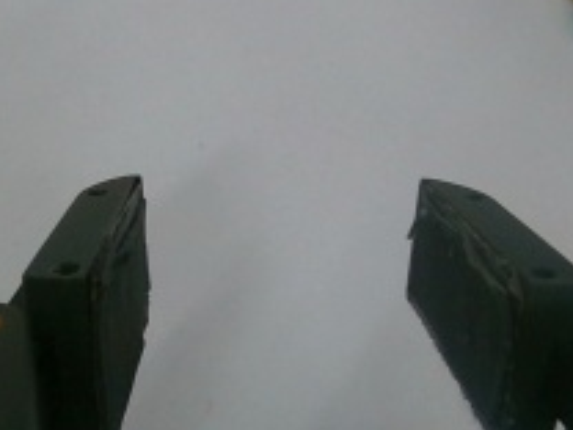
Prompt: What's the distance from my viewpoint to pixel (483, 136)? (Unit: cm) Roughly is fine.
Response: Its depth is about 21 centimetres.

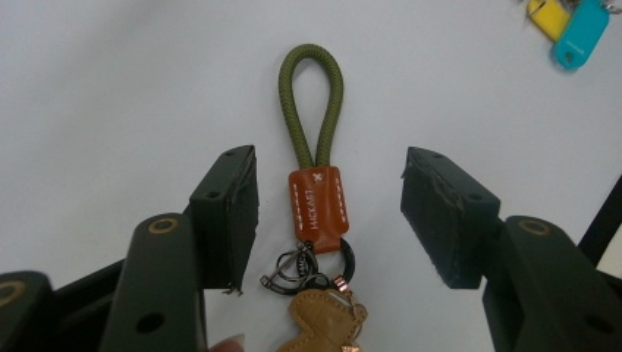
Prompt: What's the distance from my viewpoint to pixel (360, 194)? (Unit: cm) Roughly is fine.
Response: Its depth is about 16 centimetres.

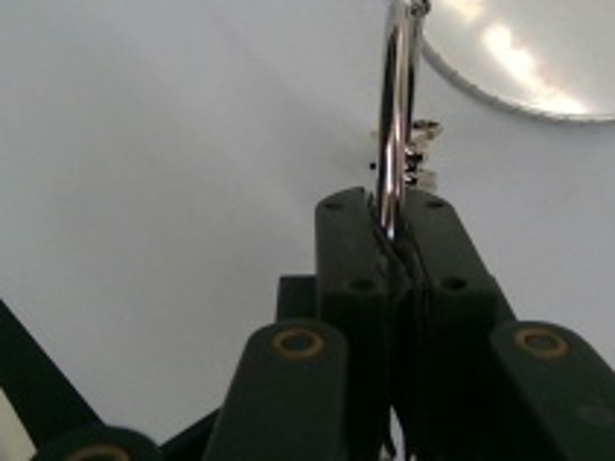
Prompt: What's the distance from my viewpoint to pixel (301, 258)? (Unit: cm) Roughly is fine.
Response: Its depth is about 29 centimetres.

